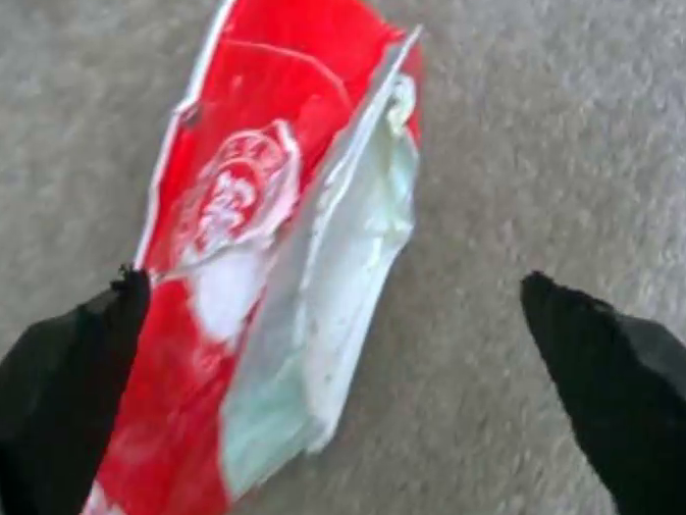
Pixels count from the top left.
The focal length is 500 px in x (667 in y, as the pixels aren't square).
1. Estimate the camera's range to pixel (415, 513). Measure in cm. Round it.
17 centimetres
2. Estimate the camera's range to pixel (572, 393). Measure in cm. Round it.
11 centimetres
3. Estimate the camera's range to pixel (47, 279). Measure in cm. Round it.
17 centimetres
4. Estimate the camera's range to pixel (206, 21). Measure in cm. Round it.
19 centimetres
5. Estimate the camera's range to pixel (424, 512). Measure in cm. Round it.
17 centimetres
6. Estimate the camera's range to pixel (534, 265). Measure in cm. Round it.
19 centimetres
